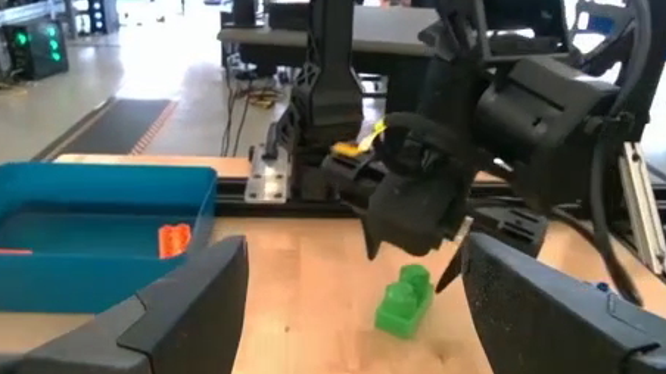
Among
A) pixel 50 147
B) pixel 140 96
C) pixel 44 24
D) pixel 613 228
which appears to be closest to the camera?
pixel 613 228

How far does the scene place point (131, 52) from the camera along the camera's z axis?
499.6cm

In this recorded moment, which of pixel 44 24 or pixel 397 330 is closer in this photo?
pixel 397 330

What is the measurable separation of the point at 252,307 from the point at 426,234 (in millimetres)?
194

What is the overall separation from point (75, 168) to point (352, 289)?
1.115ft

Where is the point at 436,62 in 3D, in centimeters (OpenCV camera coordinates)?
(6.8, -8.2, 31.8)

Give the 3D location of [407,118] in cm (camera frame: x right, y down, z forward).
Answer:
(5.1, -4.8, 33.5)

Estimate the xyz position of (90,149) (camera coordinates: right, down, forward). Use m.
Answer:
(-1.464, -0.226, 2.797)

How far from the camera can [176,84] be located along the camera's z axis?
13.458 feet

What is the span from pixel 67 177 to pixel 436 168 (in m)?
0.425

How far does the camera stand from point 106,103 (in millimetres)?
3570

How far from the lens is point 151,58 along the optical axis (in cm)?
489.7

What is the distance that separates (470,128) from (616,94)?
0.082 metres

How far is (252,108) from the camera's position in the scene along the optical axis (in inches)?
137.84

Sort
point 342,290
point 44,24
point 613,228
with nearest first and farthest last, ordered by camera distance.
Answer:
point 342,290 → point 613,228 → point 44,24

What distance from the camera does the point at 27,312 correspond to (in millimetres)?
405

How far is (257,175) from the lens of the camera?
2.041 ft

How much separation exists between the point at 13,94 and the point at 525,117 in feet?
14.280

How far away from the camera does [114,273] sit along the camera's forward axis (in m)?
0.384

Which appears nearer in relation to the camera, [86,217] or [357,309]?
[357,309]

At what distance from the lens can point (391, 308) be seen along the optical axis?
0.410 meters

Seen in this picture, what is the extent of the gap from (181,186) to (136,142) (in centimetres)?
265.1

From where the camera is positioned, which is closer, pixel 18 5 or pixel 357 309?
pixel 357 309
